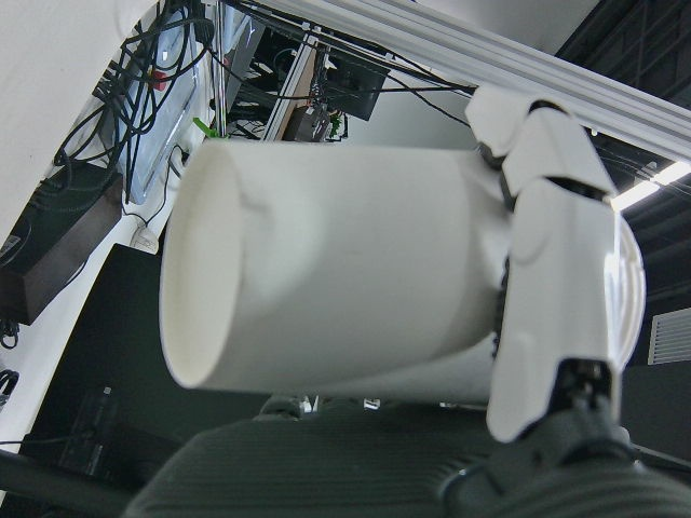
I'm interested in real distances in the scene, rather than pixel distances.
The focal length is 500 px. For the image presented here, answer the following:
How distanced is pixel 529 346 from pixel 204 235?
7.7 centimetres

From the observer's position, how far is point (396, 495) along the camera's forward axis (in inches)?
3.55

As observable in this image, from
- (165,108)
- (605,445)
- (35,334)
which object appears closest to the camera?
(605,445)

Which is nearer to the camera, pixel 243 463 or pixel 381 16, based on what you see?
pixel 243 463

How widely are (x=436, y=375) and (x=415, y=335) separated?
0.01m

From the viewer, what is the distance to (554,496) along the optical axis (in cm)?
7.6

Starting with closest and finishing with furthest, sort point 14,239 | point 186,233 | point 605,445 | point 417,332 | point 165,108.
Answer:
point 605,445 → point 417,332 → point 186,233 → point 14,239 → point 165,108

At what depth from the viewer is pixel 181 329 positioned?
0.431 ft

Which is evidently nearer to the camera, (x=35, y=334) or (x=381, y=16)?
(x=381, y=16)

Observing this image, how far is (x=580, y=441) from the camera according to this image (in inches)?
3.01

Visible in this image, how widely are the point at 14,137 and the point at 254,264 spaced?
1.414 ft

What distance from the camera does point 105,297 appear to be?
25.16 inches

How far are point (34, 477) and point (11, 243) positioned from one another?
0.24 meters

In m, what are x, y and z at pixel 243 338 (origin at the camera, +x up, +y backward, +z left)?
(-0.016, -0.107, 0.022)

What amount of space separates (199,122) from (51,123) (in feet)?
2.25

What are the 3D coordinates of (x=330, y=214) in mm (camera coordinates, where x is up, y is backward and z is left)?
(10, -107, 3)

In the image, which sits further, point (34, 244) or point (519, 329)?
point (34, 244)

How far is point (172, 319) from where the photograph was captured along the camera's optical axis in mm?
137

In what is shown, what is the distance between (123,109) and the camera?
63.1 cm

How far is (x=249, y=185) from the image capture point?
105 millimetres

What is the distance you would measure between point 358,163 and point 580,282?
54 mm

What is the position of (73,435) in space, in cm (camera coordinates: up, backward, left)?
(-20.1, -57.9, 31.7)

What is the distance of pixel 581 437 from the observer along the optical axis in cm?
7.7
